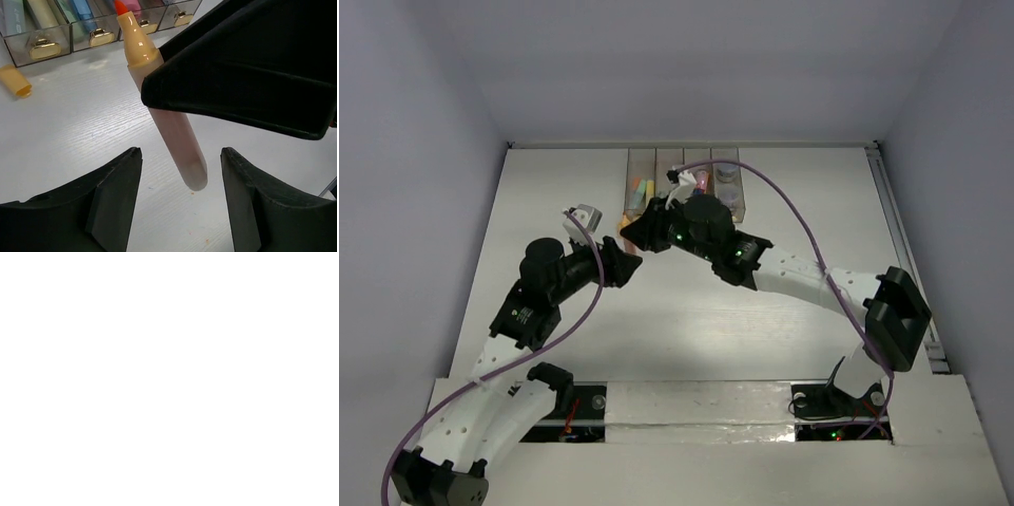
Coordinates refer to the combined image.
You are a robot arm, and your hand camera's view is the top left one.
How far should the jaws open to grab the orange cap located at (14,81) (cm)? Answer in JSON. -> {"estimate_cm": 2.5}
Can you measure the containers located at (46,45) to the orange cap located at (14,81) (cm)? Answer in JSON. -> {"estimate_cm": 6.1}
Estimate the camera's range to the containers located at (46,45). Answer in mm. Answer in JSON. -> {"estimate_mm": 316}
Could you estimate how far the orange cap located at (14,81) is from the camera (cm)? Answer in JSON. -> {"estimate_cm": 31.2}
